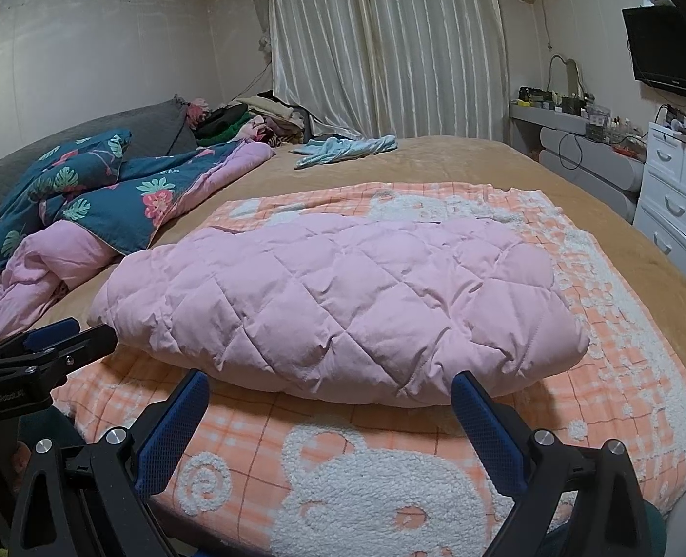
Between the surface at [282, 520] and the surface at [583, 311], what's closest to the camera?
The surface at [282, 520].
is the surface at [200, 427] nearer to camera compared to the surface at [520, 133]
Yes.
I want the one farther from the camera, the surface at [412, 66] or the surface at [269, 350].
The surface at [412, 66].
The surface at [372, 98] is how far from the camera, in inches?
94.1 inches.
Length of the straight line joining the surface at [282, 520] and the surface at [372, 98], in inches?
114.4 inches.
